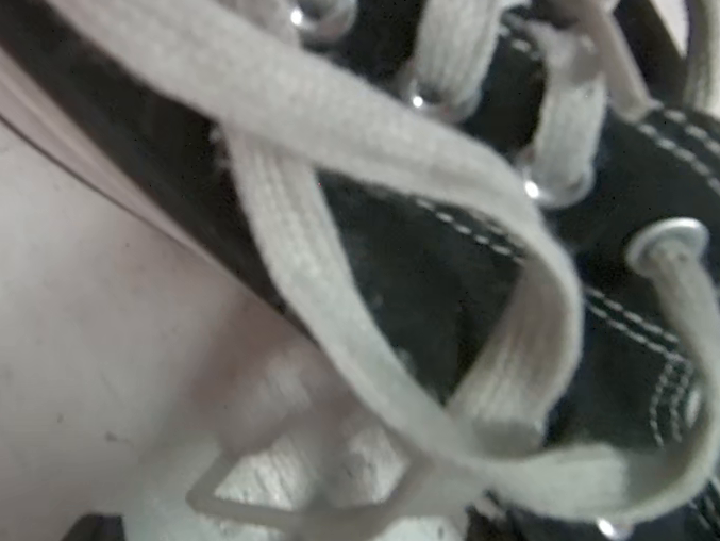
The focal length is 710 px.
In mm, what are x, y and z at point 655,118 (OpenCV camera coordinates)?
(34, -17, 86)

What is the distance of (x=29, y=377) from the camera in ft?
0.317

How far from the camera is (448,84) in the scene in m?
0.078

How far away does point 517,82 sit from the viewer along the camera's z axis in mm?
81

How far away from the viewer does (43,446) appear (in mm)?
98

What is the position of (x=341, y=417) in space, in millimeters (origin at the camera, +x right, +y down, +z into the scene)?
(-4, 21, 118)

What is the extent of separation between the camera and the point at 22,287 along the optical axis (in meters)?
0.095

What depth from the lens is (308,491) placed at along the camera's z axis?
4.59 inches

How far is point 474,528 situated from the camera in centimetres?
9.7

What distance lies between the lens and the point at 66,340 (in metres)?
0.098

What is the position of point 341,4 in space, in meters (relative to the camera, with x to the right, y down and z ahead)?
(-0.002, -0.026, 0.072)

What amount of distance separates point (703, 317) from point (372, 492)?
57 mm

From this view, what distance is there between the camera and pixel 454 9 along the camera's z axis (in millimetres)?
75
